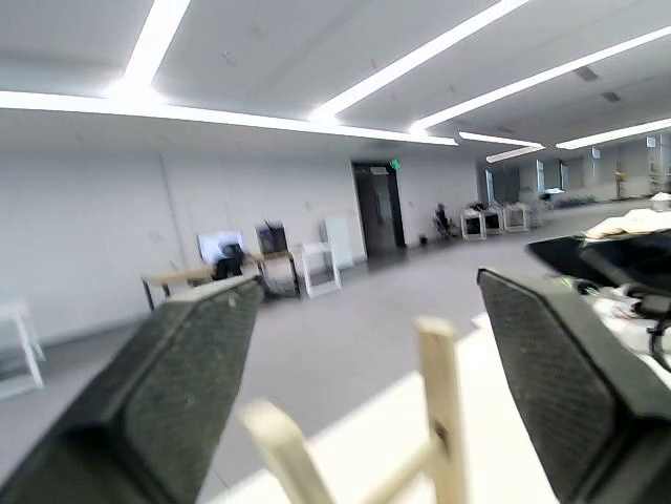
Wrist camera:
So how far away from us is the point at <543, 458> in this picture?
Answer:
approximately 0.067 m
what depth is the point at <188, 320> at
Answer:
approximately 0.062 m
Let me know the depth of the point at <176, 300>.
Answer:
approximately 0.068 m
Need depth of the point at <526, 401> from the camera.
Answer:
approximately 0.072 m
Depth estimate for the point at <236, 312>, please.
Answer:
approximately 0.081 m
